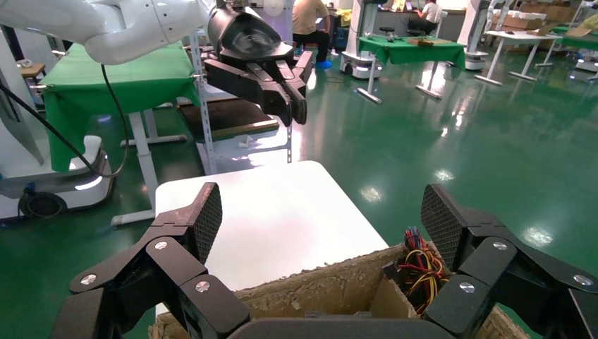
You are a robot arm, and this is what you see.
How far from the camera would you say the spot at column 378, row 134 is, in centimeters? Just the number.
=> 306
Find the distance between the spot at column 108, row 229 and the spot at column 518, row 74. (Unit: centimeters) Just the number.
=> 622
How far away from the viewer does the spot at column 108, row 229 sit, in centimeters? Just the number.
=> 168
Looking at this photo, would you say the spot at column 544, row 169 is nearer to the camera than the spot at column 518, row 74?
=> Yes.
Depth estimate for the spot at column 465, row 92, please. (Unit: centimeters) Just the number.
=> 430
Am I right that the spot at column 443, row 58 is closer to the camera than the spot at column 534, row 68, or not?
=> Yes.
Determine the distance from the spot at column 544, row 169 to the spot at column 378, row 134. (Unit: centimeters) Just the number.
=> 145
